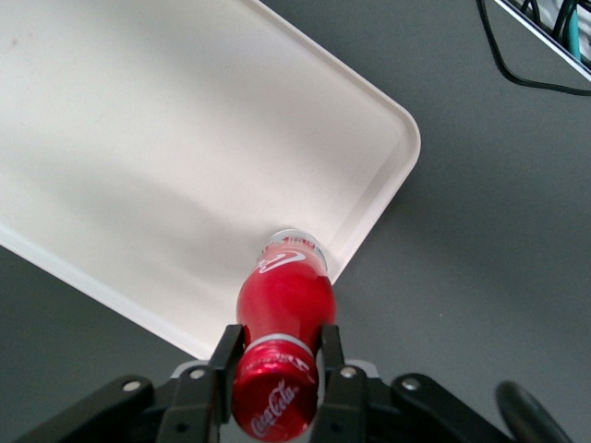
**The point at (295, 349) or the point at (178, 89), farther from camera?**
the point at (178, 89)

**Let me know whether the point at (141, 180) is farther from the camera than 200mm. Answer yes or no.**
yes

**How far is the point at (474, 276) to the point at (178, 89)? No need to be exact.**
around 295mm

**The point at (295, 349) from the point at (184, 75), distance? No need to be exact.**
around 237mm

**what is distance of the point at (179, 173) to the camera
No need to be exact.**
around 284mm

